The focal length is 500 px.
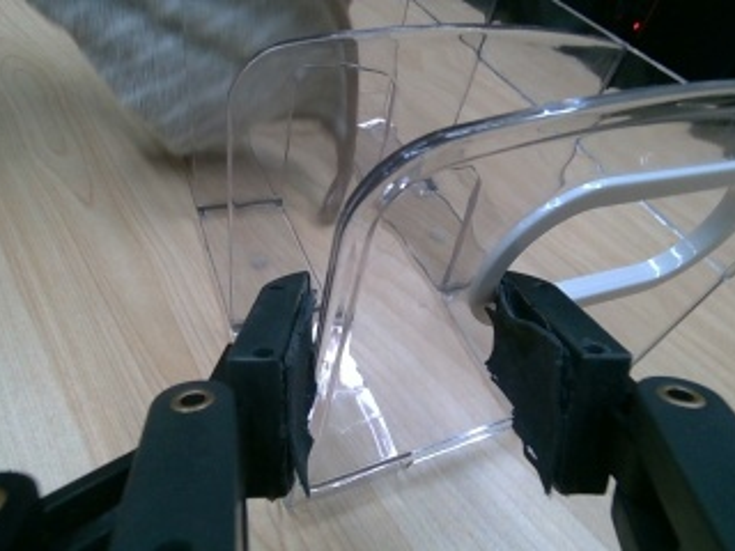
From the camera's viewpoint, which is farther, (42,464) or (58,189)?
(58,189)

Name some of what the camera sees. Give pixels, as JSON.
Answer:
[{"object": "white handle", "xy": [621, 219]}]

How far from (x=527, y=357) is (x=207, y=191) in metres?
0.229

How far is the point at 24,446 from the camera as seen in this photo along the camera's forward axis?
0.169 meters

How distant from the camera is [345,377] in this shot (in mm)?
211

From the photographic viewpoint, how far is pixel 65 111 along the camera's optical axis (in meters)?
0.303

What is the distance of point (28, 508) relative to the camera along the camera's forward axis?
0.176 feet

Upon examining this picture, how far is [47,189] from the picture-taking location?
255mm

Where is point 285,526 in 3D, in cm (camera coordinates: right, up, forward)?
(-2.7, -8.5, 16.7)

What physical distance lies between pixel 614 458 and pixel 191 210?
238 mm

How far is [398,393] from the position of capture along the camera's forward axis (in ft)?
0.688

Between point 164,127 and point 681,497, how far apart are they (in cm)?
26.6

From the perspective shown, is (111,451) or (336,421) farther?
(336,421)

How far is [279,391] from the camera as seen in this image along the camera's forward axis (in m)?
0.072

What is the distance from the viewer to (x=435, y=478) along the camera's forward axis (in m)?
0.187

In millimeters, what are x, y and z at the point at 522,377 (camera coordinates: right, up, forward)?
(28, -18, 90)

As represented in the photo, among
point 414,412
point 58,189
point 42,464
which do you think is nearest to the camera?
point 42,464

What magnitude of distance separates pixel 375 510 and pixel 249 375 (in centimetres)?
12.6
